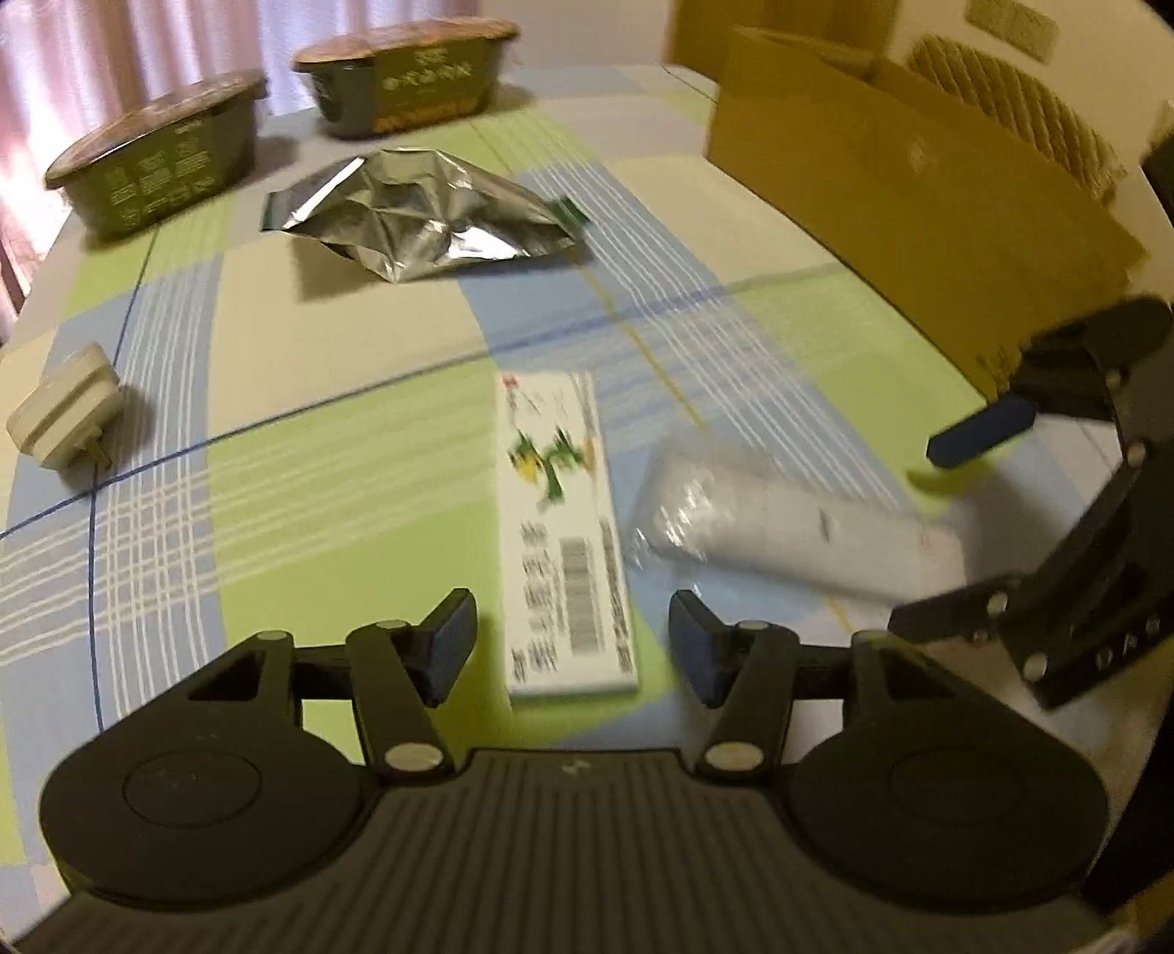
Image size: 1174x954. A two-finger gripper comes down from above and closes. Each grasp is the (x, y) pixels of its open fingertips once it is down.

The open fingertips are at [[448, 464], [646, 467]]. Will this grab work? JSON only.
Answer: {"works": true}

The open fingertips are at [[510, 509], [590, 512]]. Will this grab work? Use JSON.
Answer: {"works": false, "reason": "too_narrow"}

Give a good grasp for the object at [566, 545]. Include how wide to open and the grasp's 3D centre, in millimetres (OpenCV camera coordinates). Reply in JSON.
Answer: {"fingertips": [[468, 534], [635, 524]], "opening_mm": 62, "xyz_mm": [-9, 22, 199]}

